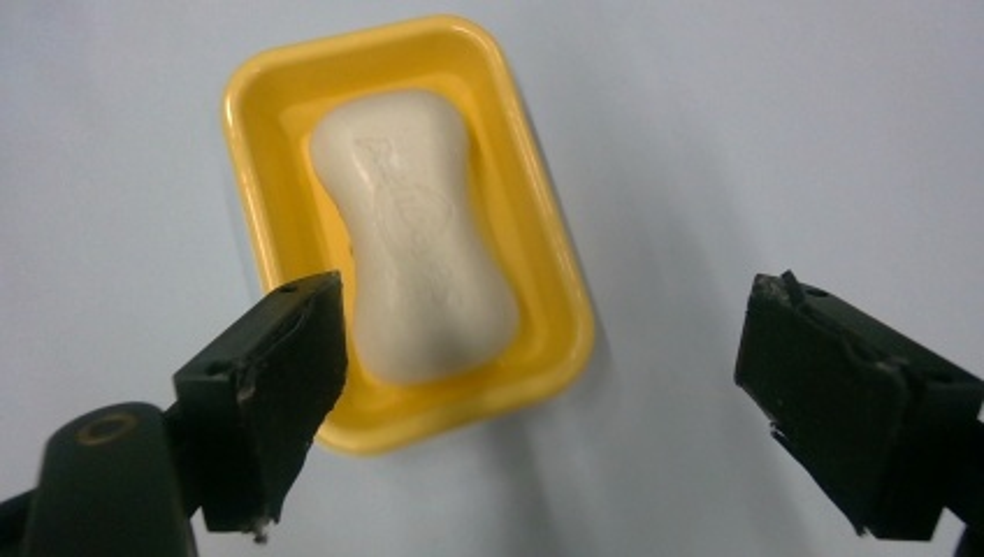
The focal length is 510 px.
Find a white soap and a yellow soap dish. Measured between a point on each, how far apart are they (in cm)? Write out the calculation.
White soap: pixel (435, 302), depth ≈ 14.5 cm
Yellow soap dish: pixel (435, 54), depth ≈ 17.3 cm
Gap across the image ≈ 8.4 cm
Depth gap = 17.3 - 14.5 = 2.8 cm
Distance = √(gap across the image² + depth gap²) = √(8.4² + 2.8²) = 8.9 cm
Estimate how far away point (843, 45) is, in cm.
22.7
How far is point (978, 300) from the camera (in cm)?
21.3
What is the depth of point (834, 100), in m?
0.221
